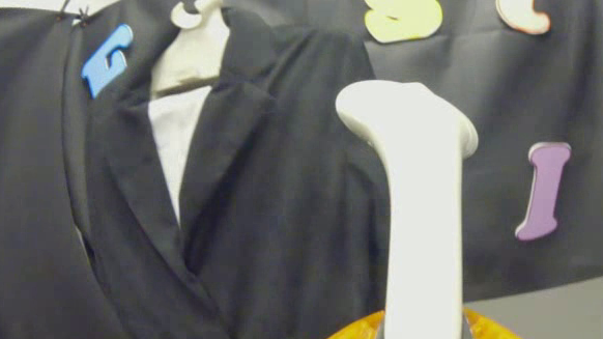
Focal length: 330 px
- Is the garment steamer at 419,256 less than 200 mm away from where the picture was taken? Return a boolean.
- true
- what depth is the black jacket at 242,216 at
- approximately 325 mm
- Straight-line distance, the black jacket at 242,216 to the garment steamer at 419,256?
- approximately 231 mm
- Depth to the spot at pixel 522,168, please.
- approximately 687 mm
